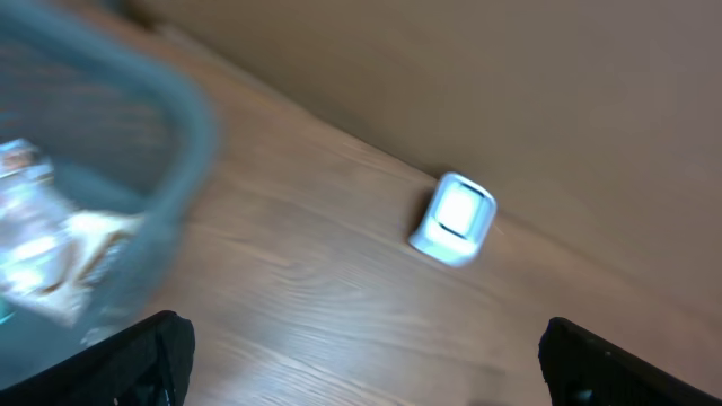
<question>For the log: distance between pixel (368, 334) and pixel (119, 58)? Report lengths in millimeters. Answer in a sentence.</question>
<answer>Measured in 3D, the distance from pixel (368, 334) to pixel (119, 58) is 453 millimeters.</answer>
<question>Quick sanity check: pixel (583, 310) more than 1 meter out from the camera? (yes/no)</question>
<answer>No.</answer>
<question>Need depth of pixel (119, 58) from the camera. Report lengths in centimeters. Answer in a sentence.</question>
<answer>The camera sees pixel (119, 58) at a depth of 27.5 centimeters.</answer>
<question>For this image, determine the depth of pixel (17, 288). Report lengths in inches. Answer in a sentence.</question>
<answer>The camera is separated from pixel (17, 288) by 15.5 inches.</answer>
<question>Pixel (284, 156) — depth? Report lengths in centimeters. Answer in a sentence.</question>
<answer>Measured from the camera, pixel (284, 156) is 60.7 centimeters away.</answer>
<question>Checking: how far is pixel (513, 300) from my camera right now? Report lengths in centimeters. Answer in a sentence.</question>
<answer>In this image, the depth of pixel (513, 300) is roughly 66.0 centimeters.</answer>
